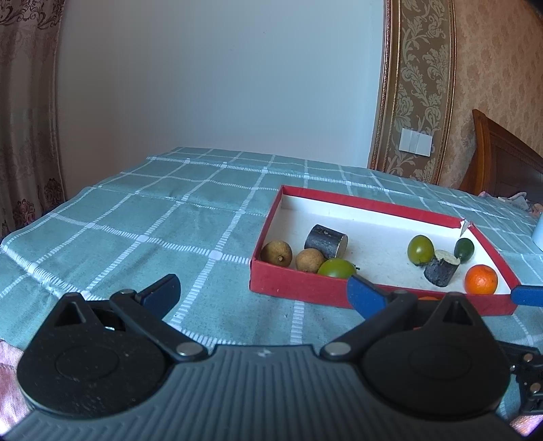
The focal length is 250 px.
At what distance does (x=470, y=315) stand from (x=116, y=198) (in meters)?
0.422

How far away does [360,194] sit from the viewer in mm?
473

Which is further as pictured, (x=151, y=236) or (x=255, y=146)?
(x=255, y=146)

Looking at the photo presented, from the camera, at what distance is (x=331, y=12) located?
2.153ft

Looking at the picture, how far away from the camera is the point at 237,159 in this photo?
61.4 centimetres

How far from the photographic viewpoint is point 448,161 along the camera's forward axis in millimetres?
952

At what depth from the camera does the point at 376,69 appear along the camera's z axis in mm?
727

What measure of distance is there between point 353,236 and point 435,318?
0.245m

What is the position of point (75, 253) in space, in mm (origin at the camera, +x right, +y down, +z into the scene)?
(-205, 42, 217)

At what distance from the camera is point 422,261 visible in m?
0.245

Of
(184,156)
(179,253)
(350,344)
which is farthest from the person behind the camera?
(184,156)

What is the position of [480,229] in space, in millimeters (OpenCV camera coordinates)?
(446, 29, 378)

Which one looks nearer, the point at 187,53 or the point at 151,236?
the point at 151,236

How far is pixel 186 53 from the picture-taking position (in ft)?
2.296

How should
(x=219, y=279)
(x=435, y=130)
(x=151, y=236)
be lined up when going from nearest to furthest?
(x=219, y=279)
(x=151, y=236)
(x=435, y=130)

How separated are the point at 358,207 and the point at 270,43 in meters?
0.686

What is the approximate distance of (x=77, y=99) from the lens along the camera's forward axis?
685 mm

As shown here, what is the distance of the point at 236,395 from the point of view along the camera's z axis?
4.4 centimetres

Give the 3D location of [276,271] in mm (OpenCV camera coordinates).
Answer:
(10, 43, 190)

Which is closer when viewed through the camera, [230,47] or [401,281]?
[401,281]

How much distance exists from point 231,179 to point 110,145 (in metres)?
0.631

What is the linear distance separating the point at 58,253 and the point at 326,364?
0.951 ft

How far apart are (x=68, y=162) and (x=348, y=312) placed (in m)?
1.074
